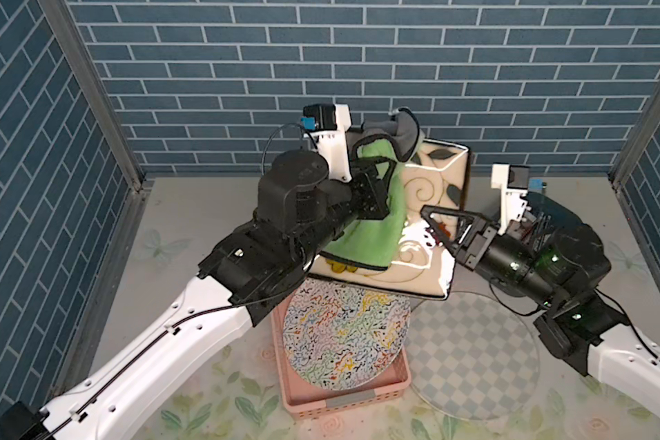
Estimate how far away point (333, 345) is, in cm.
91.4
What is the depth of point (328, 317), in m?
0.95
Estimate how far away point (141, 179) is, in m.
1.26
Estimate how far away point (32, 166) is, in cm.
88.1
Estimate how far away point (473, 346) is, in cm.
94.9
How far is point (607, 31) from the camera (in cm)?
98.2
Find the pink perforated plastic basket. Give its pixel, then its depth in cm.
(298, 397), 88.3 cm
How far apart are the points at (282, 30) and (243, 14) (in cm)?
7.7
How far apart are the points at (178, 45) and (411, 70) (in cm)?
46.6
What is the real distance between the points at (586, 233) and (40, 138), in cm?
90.2
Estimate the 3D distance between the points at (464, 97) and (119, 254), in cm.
82.4
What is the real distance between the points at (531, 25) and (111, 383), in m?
0.92
